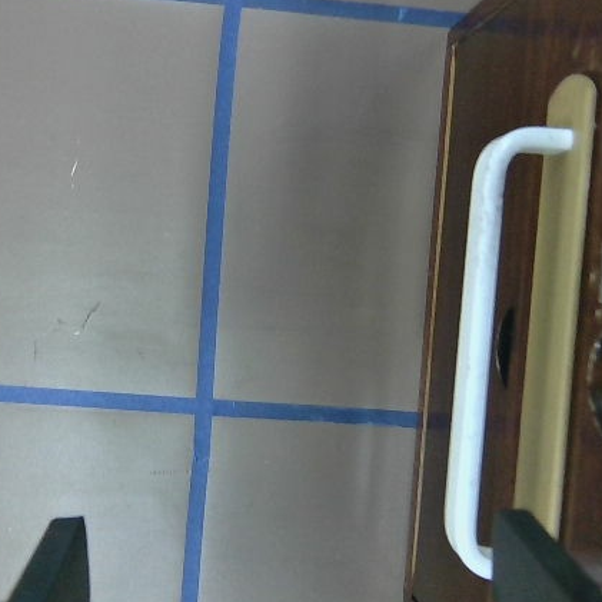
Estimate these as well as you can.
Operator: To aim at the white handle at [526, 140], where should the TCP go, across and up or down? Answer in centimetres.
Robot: Go 9.2 centimeters right and 10.2 centimeters up.
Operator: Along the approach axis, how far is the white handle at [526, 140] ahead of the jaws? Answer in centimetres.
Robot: Approximately 9.1 centimeters.
